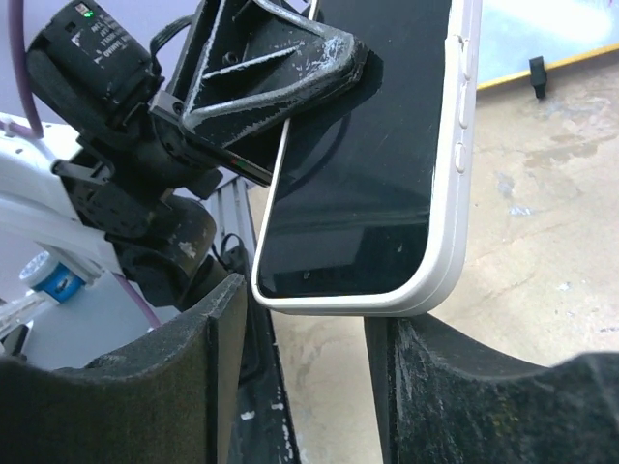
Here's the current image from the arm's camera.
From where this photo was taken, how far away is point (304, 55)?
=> 15 centimeters or so.
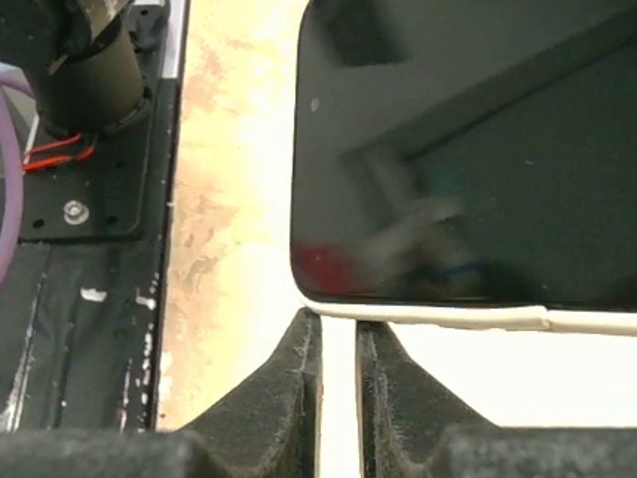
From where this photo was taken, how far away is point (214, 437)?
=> 8 centimeters or so.
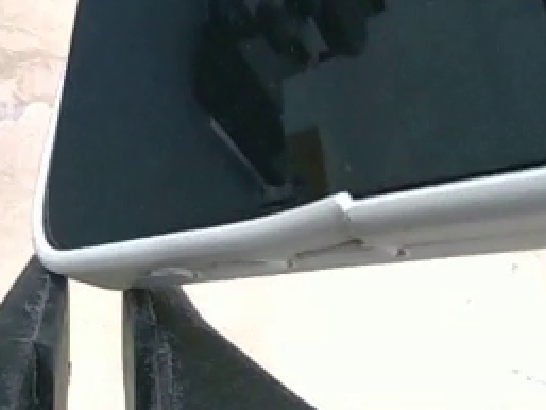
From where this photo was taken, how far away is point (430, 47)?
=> 8 centimeters or so.
